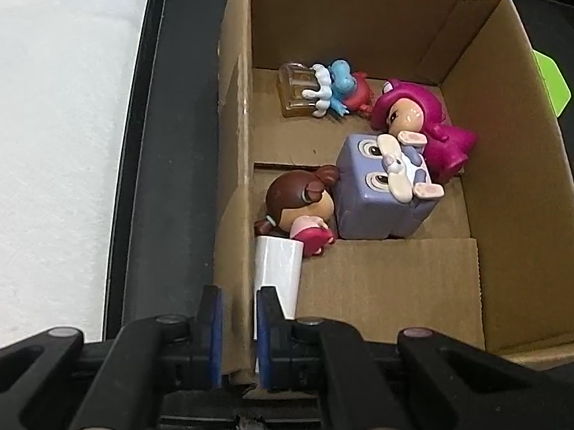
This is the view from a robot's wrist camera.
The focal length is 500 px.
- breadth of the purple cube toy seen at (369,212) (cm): 5
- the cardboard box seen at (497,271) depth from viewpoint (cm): 23
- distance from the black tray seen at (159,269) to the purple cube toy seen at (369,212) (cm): 11
